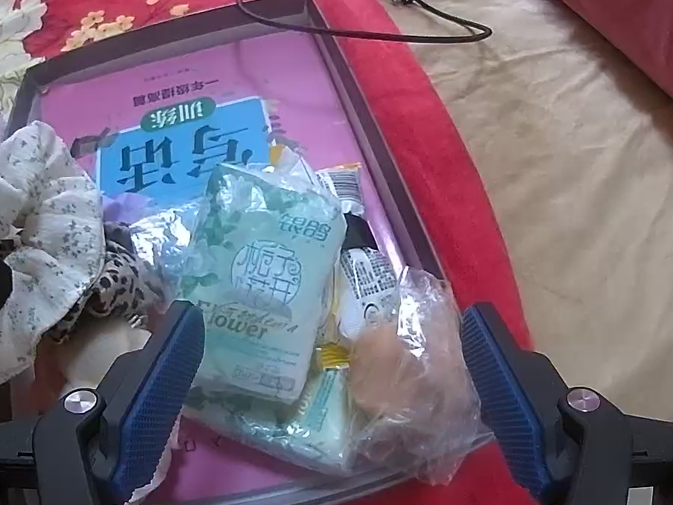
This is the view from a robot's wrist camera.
The pale green tissue pack @ (261, 261) width? Roughly is fine. ~5 cm
